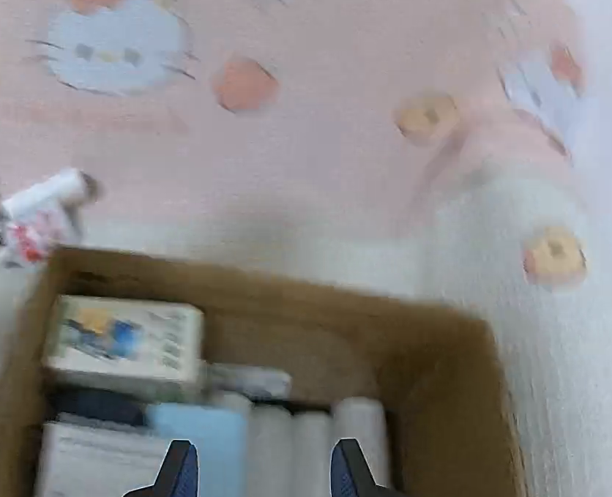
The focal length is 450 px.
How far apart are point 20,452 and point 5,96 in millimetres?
457

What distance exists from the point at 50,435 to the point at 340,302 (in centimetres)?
19.3

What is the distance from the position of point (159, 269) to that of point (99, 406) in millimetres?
87

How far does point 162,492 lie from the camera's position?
0.082 m

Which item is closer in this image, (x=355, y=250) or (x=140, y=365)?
(x=140, y=365)

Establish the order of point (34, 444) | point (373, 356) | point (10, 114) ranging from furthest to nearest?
1. point (10, 114)
2. point (373, 356)
3. point (34, 444)

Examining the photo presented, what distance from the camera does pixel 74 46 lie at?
449mm

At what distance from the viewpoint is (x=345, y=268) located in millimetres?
505

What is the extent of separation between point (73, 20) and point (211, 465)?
0.496m

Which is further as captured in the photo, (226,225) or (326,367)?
(226,225)

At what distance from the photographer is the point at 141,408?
22.6 cm

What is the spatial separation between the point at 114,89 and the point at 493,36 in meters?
0.439

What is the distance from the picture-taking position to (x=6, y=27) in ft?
1.315

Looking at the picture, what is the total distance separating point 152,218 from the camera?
19.10 inches

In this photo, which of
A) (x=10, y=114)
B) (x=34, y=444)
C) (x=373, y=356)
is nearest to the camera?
(x=34, y=444)

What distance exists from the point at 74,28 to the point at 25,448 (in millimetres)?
465

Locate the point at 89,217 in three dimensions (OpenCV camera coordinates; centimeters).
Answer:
(-23.8, -4.2, 46.2)

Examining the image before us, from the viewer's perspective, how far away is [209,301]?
27.6cm

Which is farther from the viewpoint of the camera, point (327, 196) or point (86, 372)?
point (327, 196)

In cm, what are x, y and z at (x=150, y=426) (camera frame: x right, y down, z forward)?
(-8.5, 9.6, 22.2)

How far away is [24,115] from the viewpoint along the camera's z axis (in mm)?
462

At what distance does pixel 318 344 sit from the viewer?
311 millimetres

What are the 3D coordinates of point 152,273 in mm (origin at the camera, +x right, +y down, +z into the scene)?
(-91, 13, 257)
